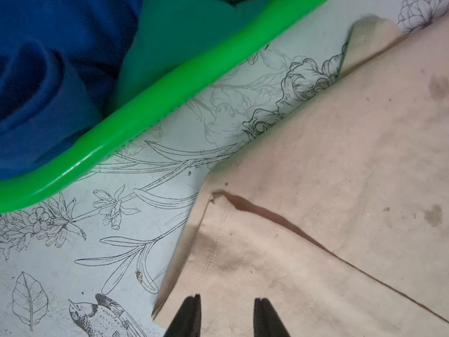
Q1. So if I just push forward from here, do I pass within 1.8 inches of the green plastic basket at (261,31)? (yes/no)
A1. No.

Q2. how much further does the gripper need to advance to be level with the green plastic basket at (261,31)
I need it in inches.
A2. Approximately 3.0 inches.

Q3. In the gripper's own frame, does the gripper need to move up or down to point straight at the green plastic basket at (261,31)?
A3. Up.

